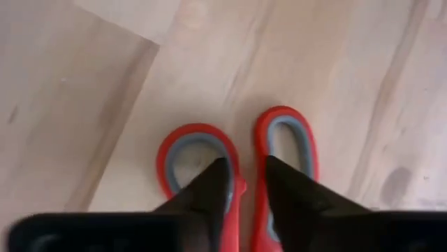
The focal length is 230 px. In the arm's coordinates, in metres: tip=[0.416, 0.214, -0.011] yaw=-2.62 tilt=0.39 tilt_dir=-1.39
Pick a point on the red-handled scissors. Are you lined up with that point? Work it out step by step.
Red-handled scissors: at (234, 164)
Spot straight below the gripper: (249, 164)
Offset right in the picture: about -0.010 m
Offset up in the picture: about 0.003 m
Picture right, in the arm's axes = (cos(yaw), sin(yaw)) = (cos(-2.62), sin(-2.62)) = (-0.867, -0.498)
Picture up, in the arm's axes = (-sin(yaw), cos(yaw)) = (0.498, -0.867)
Move = offset right * picture right + offset up * picture up = -0.010 * (-0.867, -0.498) + 0.003 * (0.498, -0.867) = (0.010, 0.002) m
New position = tip + move = (0.416, 0.214) + (0.010, 0.002) = (0.426, 0.216) m
Length of the move = sqrt(0.010^2 + 0.002^2) = 0.010 m
Lined up (within 0.02 m)? 0.010 < 0.02, so yes
